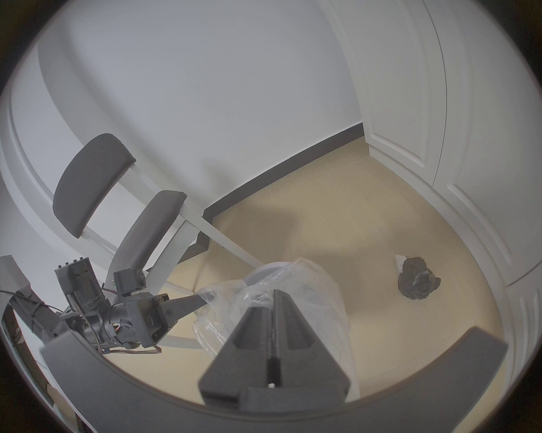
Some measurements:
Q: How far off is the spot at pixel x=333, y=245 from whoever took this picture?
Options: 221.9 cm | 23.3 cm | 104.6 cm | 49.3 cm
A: 49.3 cm
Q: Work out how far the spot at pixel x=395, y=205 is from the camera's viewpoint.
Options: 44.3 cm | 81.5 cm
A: 44.3 cm
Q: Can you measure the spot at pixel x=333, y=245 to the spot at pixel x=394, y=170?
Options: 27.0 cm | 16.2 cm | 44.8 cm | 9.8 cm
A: 44.8 cm
